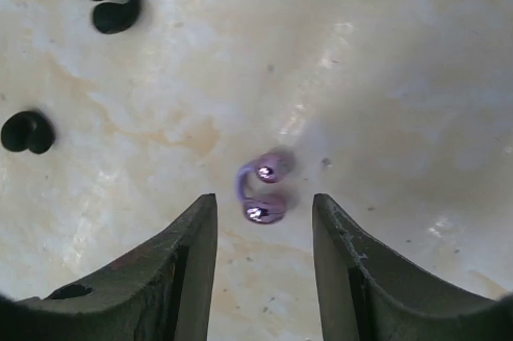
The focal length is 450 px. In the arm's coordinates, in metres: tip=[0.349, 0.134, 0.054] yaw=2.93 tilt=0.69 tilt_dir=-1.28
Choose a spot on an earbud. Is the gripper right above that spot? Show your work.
Earbud: pixel (265, 206)
Going straight down, the gripper lands at: (305, 164)
Gap right in the picture ~ -0.015 m
Gap up in the picture ~ -0.020 m
Picture right, in the arm's axes = (cos(yaw), sin(yaw)) = (cos(2.93), sin(2.93)) = (-0.978, 0.210)
Picture up, in the arm's axes = (-sin(yaw), cos(yaw)) = (-0.210, -0.978)
Move = gap right * picture right + gap up * picture up = -0.015 * (-0.978, 0.210) + (-0.020) * (-0.210, -0.978) = (0.019, 0.016) m
Target = tip + move = (0.349, 0.134) + (0.019, 0.016) = (0.368, 0.150) m
Distance to move = sqrt(0.019**2 + 0.016**2) = 0.025 m
Lined up (within 0.02 m)? 0.025 >= 0.02, so no
